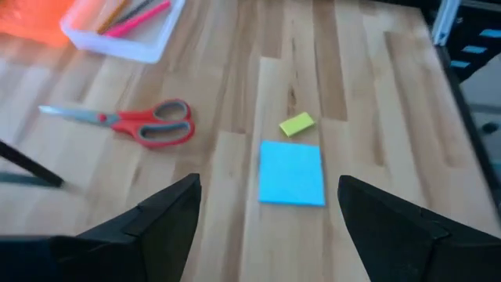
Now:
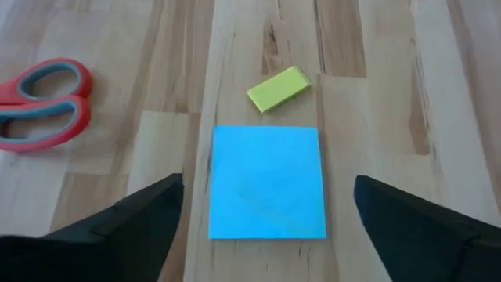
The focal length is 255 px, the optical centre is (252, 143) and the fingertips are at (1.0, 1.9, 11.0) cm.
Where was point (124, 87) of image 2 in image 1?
[208, 117]
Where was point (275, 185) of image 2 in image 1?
[295, 175]
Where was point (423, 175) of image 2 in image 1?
[380, 177]
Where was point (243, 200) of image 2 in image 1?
[277, 182]
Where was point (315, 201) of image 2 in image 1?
[318, 185]
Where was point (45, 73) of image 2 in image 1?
[166, 106]
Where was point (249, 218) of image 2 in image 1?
[281, 192]
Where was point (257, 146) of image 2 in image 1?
[286, 154]
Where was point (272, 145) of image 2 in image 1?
[294, 154]
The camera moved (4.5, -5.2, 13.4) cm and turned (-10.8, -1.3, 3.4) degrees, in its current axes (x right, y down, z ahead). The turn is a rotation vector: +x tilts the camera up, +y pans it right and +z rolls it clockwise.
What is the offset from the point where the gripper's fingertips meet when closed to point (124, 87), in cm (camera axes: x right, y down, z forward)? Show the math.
Same point in image 1: (208, 117)
Lens distortion: small
Without the rotation = (208, 117) rotated by (10.8, 1.3, -3.4) degrees = (209, 70)
Disparity in x = 209 − 124 = 85 px
Pixels from centre = 209 − 252 = -43 px
Depth = (focal length × move right − pixels from centre × move ahead) ÷ disparity = (255 × 4.5 − (-43) × 13.4) ÷ 85 = (1147.5 − (-576.2)) ÷ 85 = 1723.7 ÷ 85 = 20.3 cm
Right of the camera ≈ -10.3 cm
Down from the camera ≈ -4.5 cm
From the fingertips = (right, down, depth) − fingertips = (-10.3, -4.5, 20.3) − (1.0, 1.9, 11.0) = (-11.3, -6.4, 9.3) cm
Between the fingers? no
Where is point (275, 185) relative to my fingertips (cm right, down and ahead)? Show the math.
Same point in image 1: (295, 175)
Lens distortion: small
Without the rotation = (295, 175) rotated by (10.8, 1.3, -3.4) degrees = (301, 124)
Disparity in y = 124 − 185 = -61 px
Pixels from centre = 124 − 143 = -19 px
Depth = (focal length × move down − pixels from centre × move ahead) ÷ disparity = (255 × (-5.2) − (-19) × 13.4) ÷ (-61) = (-1326 − (-254.6)) ÷ (-61) = -1071.4 ÷ (-61) = 17.6 cm
Right of the camera = (x − centre x) × depth ÷ focal length = (275 − 252) × 17.6 ÷ 255 = 1.6 cm
Down from the camera = (y − centre y) × depth ÷ focal length = (185 − 143) × 17.6 ÷ 255 = 2.9 cm
From the fingertips = (right, down, depth) − fingertips = (1.6, 2.9, 17.6) − (1.0, 1.9, 11.0) = (0.6, 1.0, 6.6) cm
Between the fingers? no
